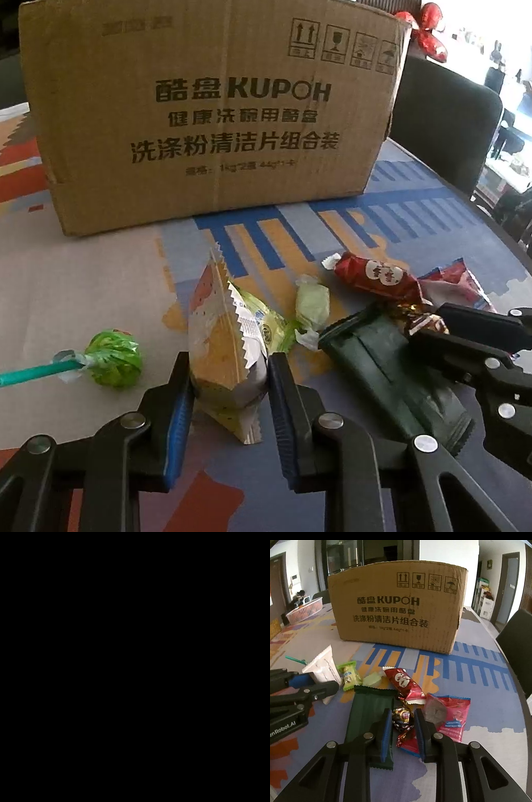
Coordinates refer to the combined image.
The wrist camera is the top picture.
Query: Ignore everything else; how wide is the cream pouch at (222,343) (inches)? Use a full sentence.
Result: In reality, the cream pouch at (222,343) is 1.0 inches wide.
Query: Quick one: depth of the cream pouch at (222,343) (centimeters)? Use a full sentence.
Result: From the viewpoint of this photo, the cream pouch at (222,343) is 9.8 centimeters away.
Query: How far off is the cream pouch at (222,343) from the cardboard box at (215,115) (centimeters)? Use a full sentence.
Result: The straight-line distance between the cardboard box at (215,115) and the cream pouch at (222,343) is 12.4 centimeters.
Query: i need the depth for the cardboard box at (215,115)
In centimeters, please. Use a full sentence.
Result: Seen from the camera, the cardboard box at (215,115) lies at a depth of 15.7 centimeters.
